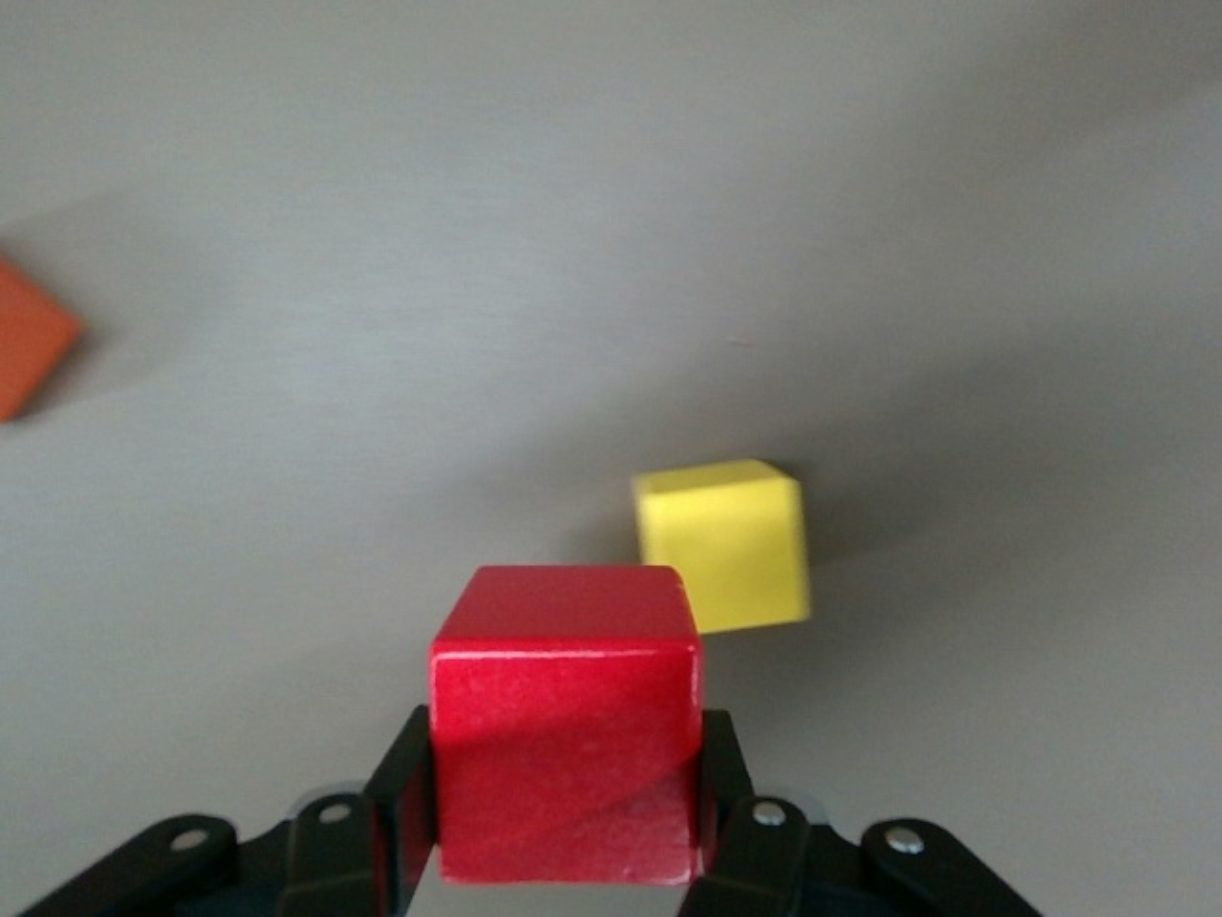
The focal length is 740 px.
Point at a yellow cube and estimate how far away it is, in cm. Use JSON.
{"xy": [722, 524], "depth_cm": 24.9}
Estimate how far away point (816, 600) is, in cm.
30.0
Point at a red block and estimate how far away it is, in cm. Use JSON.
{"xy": [566, 669], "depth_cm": 13.8}
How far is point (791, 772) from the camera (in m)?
0.31
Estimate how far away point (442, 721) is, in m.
0.14
